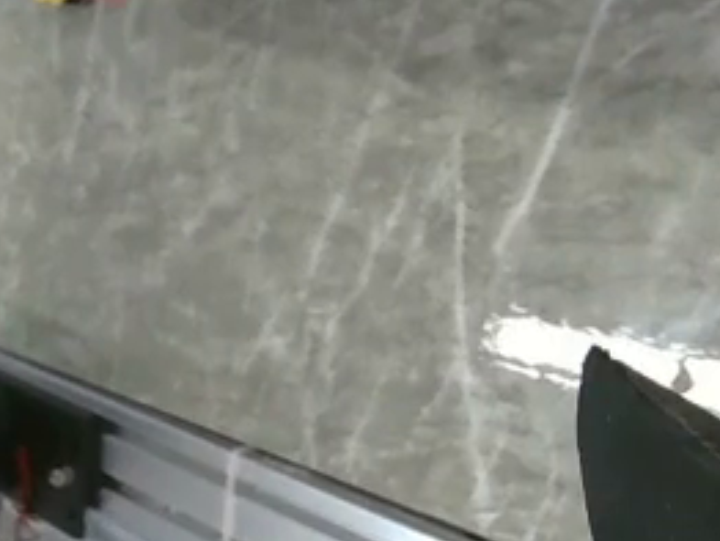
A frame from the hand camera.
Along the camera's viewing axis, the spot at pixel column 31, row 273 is 0.62m out.
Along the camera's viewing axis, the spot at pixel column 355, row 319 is 0.44m out.
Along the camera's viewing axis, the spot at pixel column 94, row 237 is 0.57m out.
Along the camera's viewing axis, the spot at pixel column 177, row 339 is 0.53m out.
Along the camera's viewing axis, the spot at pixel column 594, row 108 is 0.36m out.
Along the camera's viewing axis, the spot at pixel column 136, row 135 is 0.54m out.
